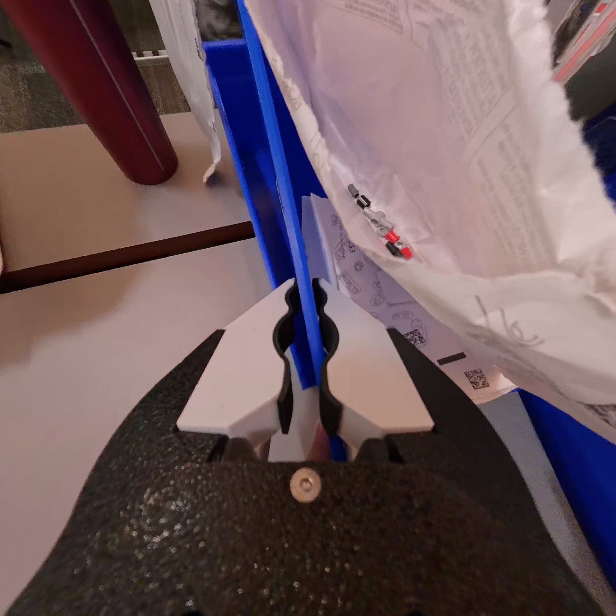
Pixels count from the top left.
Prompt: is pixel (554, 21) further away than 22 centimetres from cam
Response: No

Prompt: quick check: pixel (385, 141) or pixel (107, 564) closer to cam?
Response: Pixel (107, 564)

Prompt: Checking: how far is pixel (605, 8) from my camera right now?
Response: Approx. 10.8 centimetres

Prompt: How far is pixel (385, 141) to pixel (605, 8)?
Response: Approx. 10.4 centimetres

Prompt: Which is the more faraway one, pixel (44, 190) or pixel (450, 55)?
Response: Pixel (44, 190)

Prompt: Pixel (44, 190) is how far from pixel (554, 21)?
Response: Approx. 41.4 centimetres

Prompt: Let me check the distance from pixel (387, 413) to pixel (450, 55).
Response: Approx. 10.1 centimetres

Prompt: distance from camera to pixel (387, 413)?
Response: Approx. 6.8 centimetres

